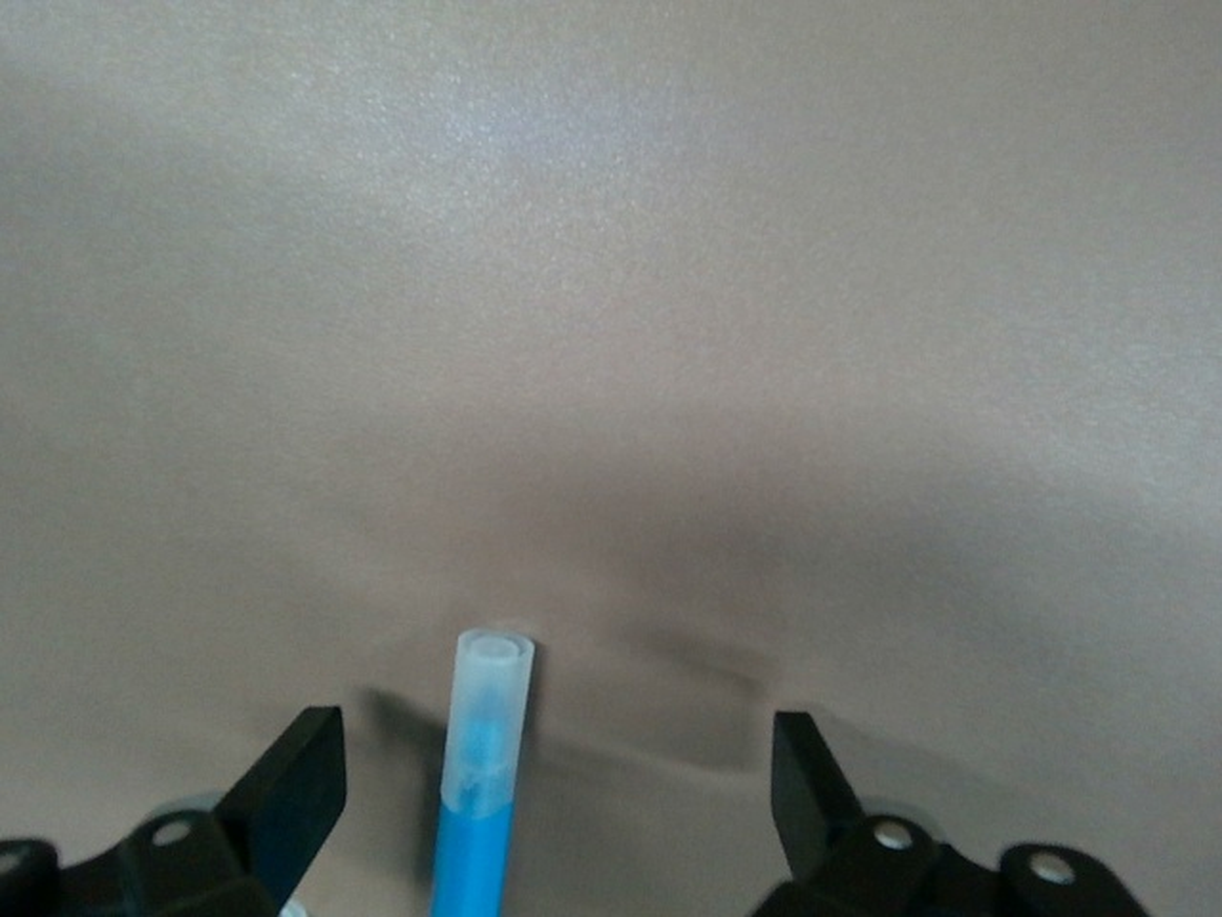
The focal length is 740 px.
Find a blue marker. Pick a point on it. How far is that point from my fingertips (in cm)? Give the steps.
Where the fingertips would meet: pixel (566, 730), depth ≈ 16.4 cm
Blue marker: pixel (493, 660), depth ≈ 14.9 cm
Ahead = object depth - fingertip depth = 14.9 - 16.4 = -1.5 cm
Right of the fingertips ≈ -1.4 cm
Down from the fingertips ≈ -2.0 cm
Total distance = sqrt(ahead^2 + right^2 + down^2) = sqrt((-1.5)^2 + (-1.4)^2 + (-2.0)^2) = 2.9 cm
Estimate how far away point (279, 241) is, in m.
0.14
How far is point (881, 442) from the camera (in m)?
0.14
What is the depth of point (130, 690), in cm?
16.2
